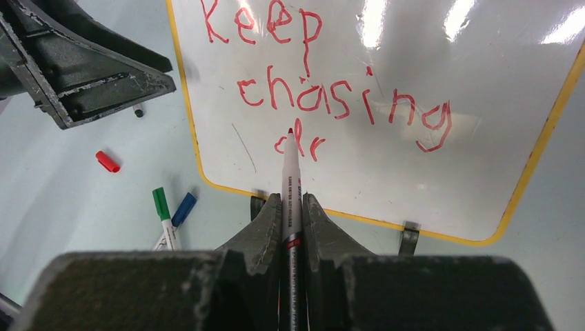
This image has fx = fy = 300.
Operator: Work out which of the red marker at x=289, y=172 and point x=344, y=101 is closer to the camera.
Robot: The red marker at x=289, y=172
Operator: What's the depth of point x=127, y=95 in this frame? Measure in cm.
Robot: About 24.1 centimeters
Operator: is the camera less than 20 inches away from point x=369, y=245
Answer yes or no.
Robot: Yes
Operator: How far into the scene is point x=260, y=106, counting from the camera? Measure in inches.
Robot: About 10.7 inches
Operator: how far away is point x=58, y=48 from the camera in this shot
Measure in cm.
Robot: About 20.8 centimeters
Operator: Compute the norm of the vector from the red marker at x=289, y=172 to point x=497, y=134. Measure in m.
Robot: About 0.170 meters
